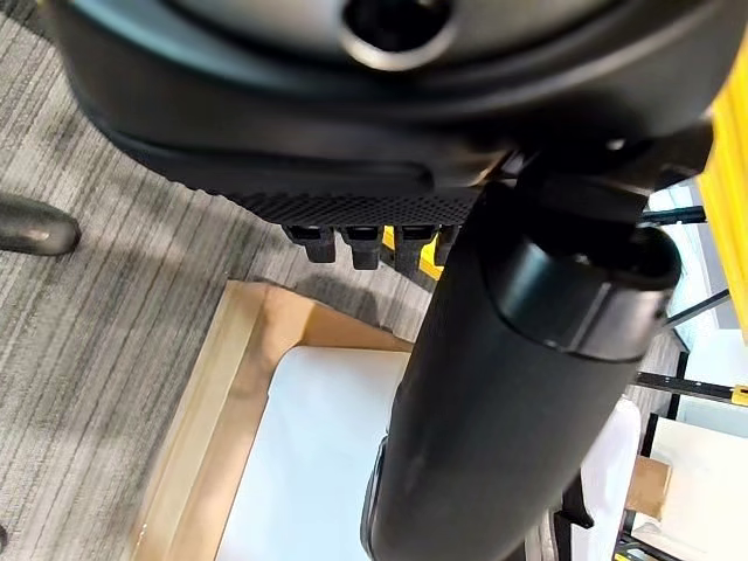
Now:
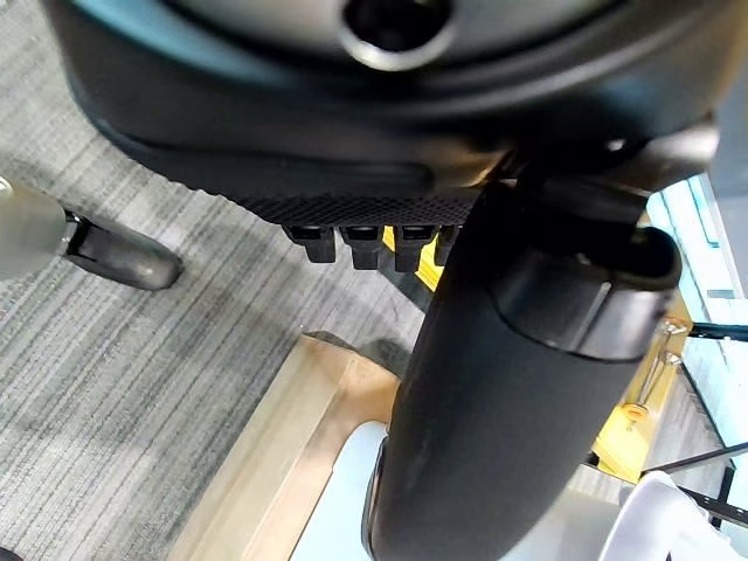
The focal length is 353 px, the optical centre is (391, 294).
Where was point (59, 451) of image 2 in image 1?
[6, 424]
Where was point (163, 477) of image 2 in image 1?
[118, 433]
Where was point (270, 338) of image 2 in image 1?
[196, 288]
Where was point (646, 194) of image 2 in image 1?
on the gripper
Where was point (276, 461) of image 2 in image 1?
[215, 397]
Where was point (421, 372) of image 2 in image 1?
on the gripper
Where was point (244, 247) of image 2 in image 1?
[145, 199]
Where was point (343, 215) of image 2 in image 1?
on the gripper
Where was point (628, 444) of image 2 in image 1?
hidden
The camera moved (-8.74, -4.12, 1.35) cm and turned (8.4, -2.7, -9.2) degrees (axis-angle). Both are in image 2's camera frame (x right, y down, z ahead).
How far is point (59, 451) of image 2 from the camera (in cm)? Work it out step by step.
Match in image 1: (6, 424)
Lens distortion: too large to triangulate
Estimated depth ≈ 41.9 cm
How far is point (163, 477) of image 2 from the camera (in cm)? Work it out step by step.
Match in image 1: (118, 433)
Lens distortion: small
With the camera's turn undone = (118, 433) rotated by (-8.4, 2.7, 9.2) degrees = (105, 443)
Shift in x = 105 - 163 = -58 px
Pixels from centre = 105 - 391 = -286 px
Depth = (focal length · move right - pixels from centre · move ahead) / shift = (353 · (-8.74) - (-286) · 1.35) / (-58) = (-3085.22 - (-386.1)) / (-58) = -2699.12 / (-58) = 46.5 cm
